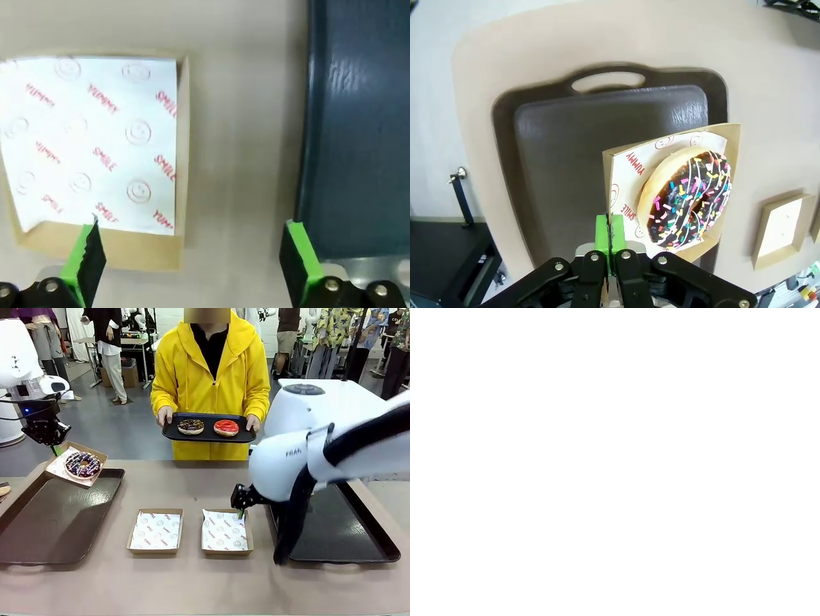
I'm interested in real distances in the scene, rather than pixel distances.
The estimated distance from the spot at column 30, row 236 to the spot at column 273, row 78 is 21.6 cm.
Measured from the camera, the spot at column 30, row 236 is 22.9 cm away.
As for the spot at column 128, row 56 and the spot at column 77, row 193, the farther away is the spot at column 77, row 193.
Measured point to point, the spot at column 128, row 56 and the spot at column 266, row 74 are 8.8 cm apart.
